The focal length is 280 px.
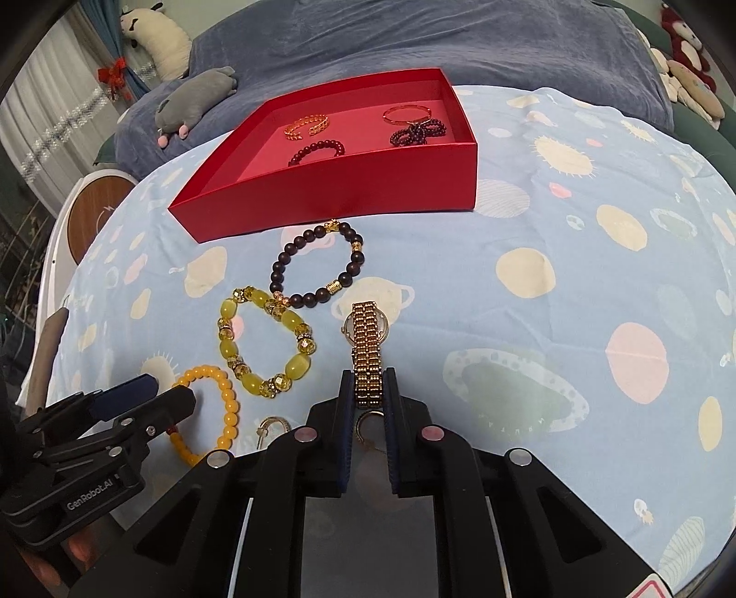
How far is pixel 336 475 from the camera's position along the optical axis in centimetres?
6.7

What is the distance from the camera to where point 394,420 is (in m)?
0.087

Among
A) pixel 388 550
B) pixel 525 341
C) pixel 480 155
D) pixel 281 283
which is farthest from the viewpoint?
pixel 480 155

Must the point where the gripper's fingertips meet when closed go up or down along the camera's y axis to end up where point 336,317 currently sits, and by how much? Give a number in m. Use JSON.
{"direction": "up", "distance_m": 0.033}

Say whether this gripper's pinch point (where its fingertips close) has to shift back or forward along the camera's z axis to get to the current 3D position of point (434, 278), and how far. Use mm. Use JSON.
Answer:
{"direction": "forward", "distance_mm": 22}

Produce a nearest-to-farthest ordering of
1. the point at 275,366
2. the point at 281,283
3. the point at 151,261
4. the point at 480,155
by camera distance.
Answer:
1. the point at 275,366
2. the point at 281,283
3. the point at 480,155
4. the point at 151,261

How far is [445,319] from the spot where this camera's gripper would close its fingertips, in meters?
0.049

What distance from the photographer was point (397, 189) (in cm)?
16.5

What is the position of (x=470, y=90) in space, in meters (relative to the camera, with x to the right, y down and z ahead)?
(0.146, -0.316, 0.302)

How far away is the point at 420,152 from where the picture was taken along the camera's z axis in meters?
0.139

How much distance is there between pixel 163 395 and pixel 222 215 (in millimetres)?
144

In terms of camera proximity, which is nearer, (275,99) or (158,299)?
(158,299)

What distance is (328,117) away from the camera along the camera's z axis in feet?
1.031

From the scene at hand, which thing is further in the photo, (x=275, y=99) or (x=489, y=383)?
(x=275, y=99)

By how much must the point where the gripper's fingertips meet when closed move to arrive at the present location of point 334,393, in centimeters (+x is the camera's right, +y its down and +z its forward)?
(-1.8, 0.3, 0.2)

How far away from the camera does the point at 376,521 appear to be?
97 millimetres

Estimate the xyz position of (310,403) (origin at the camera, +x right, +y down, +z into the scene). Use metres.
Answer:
(-0.029, 0.045, 0.131)

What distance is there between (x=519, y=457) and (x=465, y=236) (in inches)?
5.13

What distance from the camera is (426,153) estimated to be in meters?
0.140

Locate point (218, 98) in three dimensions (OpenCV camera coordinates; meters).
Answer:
(-0.653, -0.910, 0.846)

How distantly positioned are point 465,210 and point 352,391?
0.136 metres

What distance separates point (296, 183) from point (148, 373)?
17.8cm

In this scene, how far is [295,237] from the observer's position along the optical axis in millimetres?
186

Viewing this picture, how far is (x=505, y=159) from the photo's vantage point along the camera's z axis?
19.6 centimetres

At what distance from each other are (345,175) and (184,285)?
16.0 cm

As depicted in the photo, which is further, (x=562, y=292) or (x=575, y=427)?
(x=562, y=292)

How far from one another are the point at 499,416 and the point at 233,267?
0.196m
